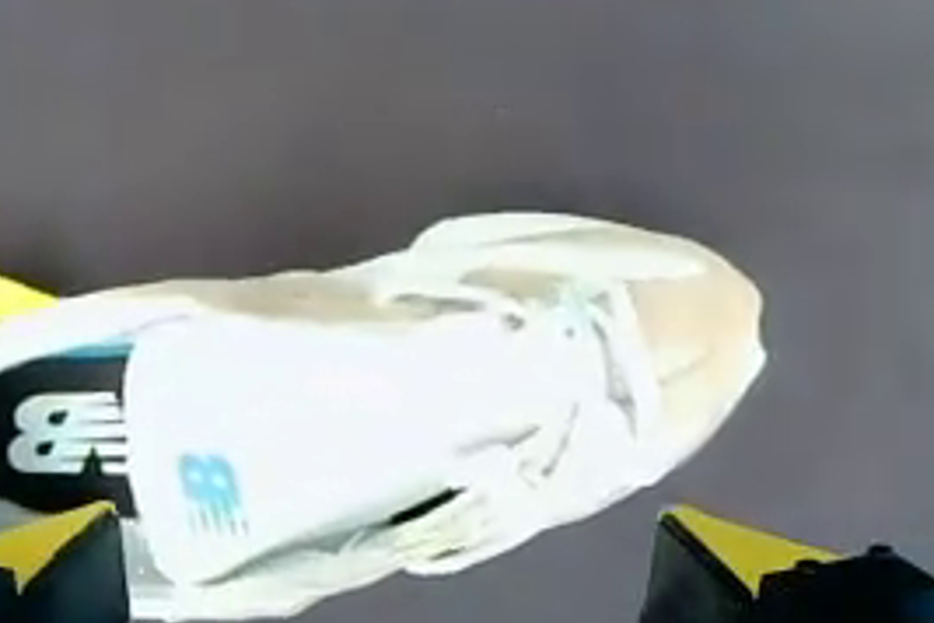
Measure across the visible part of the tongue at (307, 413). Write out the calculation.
Actual size ~ 10.3 cm
Endpoints: (132, 472), (520, 343)
Size in pixels = sqrt((520 - 132)**2 + (472 - 343)**2) = 409 px
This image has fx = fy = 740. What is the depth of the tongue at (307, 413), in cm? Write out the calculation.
Distance from the camera = focal length * actual size / size in pixels = 740 * 10.3 / 409 = 18.6 cm
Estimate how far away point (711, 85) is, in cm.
29.0
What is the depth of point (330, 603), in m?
0.258
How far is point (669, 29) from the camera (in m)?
0.288
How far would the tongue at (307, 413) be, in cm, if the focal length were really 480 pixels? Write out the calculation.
Distance from the camera = focal length * actual size / size in pixels = 480 * 10.3 / 409 = 12.1 cm
